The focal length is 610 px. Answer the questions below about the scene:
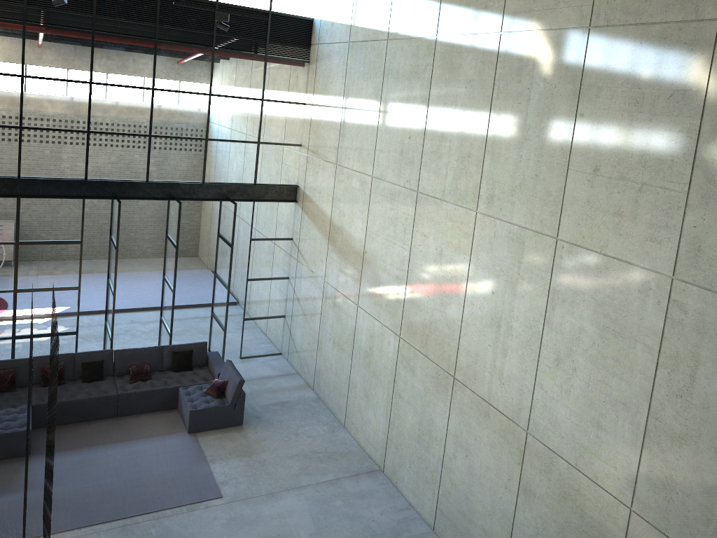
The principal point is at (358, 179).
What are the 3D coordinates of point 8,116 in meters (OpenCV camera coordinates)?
(-6.01, -1.07, 10.56)

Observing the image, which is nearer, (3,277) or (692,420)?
(692,420)

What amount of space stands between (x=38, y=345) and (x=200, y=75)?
586 centimetres

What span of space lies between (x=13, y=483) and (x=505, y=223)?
768 centimetres

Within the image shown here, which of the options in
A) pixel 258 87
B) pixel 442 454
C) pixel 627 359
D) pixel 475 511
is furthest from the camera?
pixel 258 87

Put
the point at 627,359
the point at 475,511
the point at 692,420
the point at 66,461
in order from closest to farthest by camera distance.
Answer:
the point at 692,420 → the point at 627,359 → the point at 475,511 → the point at 66,461

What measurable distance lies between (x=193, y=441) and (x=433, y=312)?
4.66 m

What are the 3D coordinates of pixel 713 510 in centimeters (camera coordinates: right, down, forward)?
(298, 277, 515)

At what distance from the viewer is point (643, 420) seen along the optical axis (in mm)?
5756

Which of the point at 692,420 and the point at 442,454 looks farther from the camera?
the point at 442,454

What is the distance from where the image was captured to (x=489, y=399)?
25.1 feet

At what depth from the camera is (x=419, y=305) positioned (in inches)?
356

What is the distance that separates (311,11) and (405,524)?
372 inches

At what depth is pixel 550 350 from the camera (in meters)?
6.79

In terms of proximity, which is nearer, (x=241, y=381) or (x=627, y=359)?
(x=627, y=359)

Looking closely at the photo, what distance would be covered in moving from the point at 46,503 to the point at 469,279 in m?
5.71

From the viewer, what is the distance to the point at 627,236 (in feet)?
19.6

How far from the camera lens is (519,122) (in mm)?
7331

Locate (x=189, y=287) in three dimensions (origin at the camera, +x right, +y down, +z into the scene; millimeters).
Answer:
(-4750, 3042, 17258)

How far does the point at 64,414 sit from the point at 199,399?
2.16 meters

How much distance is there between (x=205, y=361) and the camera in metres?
11.9

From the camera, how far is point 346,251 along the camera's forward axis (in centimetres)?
1115

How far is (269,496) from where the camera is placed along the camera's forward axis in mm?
8945
